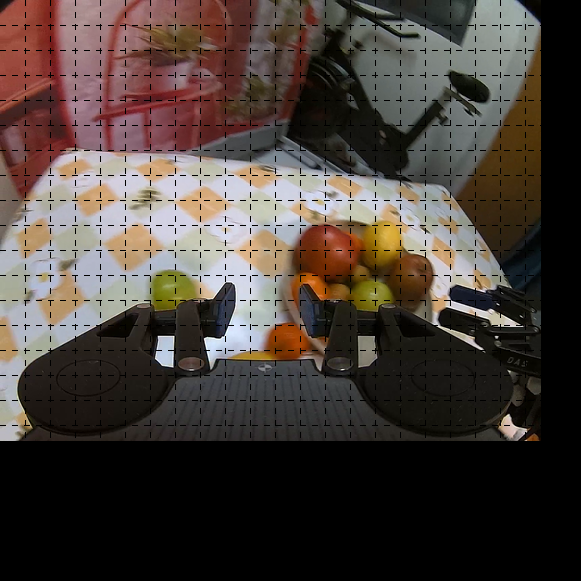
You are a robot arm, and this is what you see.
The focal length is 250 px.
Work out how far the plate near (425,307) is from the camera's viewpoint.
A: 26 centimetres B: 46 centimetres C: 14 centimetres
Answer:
A: 26 centimetres
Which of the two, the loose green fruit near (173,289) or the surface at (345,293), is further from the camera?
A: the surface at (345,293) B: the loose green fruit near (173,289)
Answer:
A: the surface at (345,293)
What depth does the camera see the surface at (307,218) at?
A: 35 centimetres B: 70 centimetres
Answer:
A: 35 centimetres
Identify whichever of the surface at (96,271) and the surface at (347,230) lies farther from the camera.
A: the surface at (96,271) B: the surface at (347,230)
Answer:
B: the surface at (347,230)
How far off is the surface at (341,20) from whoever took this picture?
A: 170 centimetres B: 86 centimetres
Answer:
B: 86 centimetres
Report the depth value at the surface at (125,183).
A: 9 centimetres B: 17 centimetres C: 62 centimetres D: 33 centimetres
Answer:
D: 33 centimetres
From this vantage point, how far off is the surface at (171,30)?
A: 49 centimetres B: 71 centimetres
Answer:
A: 49 centimetres
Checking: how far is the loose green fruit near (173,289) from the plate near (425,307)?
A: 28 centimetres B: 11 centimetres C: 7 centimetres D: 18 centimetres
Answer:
A: 28 centimetres
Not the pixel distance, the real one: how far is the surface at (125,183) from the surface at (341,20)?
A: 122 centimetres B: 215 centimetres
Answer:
A: 122 centimetres
